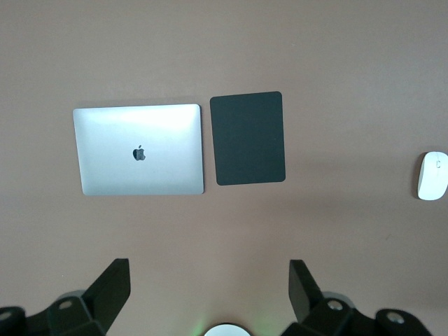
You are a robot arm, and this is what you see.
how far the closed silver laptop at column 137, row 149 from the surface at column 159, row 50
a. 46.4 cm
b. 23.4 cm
b.

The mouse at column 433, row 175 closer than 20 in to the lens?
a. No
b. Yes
a.

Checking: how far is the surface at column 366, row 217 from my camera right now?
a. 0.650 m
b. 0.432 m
a.

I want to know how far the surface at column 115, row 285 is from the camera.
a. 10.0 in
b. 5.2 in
b.

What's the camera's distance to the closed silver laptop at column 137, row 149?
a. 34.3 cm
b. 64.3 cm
b.

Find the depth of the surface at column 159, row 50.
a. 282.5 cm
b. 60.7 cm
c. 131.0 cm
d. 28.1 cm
b.

